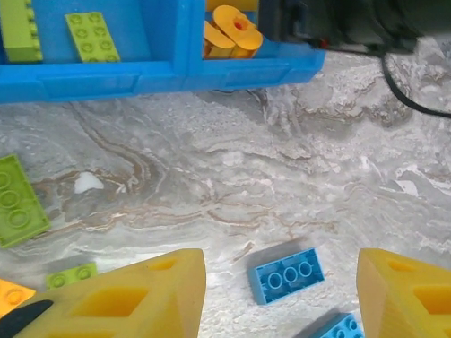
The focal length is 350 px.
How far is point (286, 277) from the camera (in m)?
0.32
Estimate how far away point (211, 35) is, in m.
0.37
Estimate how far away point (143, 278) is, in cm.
7.2
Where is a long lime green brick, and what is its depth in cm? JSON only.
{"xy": [15, 215], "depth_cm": 25.3}
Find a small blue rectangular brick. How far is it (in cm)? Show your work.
Pixel: (276, 279)
Edge pixels: (252, 288), (319, 266)
Size in pixels = √((319 - 252)² + (288 - 266)²) = 71 px
True size ≈ 6.6 cm
Distance = focal length · true size / size in pixels = 350 · 6.6 / 71 = 32.5 cm
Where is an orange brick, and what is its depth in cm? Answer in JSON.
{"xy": [4, 296], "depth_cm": 22.6}
